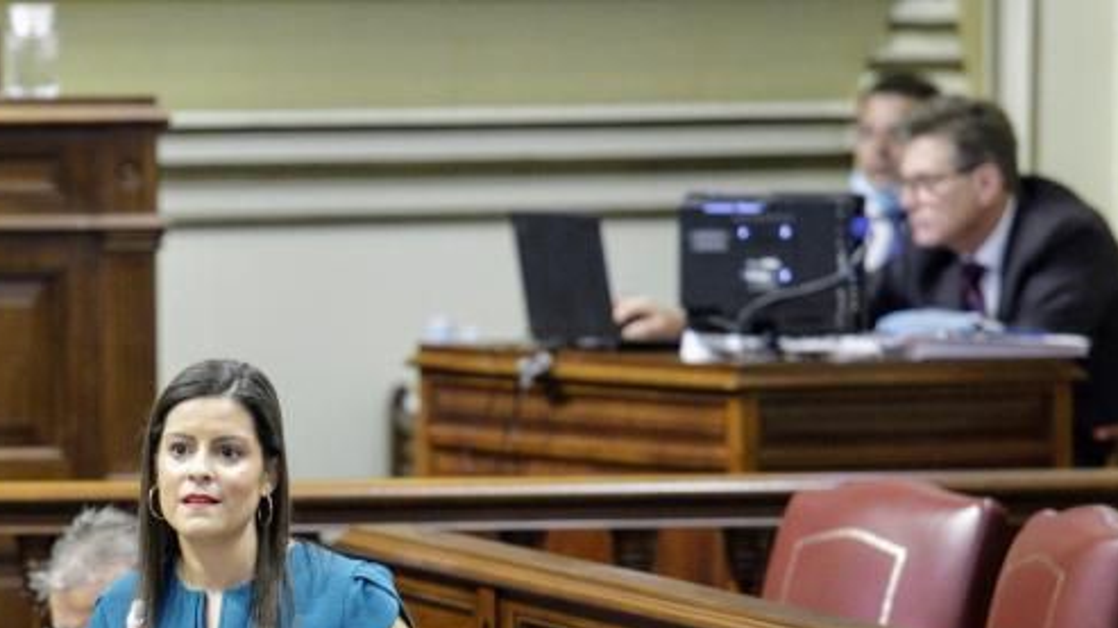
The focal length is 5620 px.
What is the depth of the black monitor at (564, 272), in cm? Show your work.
Edges: (554, 212), (576, 348)
True size parallel to the image plane ≈ 35.6 cm
Size in the image = √((576 - 554)² + (348 - 212)²) = 138 px
Distance from the camera = focal length × true size / size in the image = 5620 × 35.6 / 138 = 1449.8 cm
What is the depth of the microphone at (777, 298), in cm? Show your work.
Edges: (734, 332), (856, 278)
True size parallel to the image plane ≈ 32.6 cm
Size in the image = √((856 - 734)² + (332 - 278)²) = 133 px
Distance from the camera = focal length × true size / size in the image = 5620 × 32.6 / 133 = 1377.5 cm
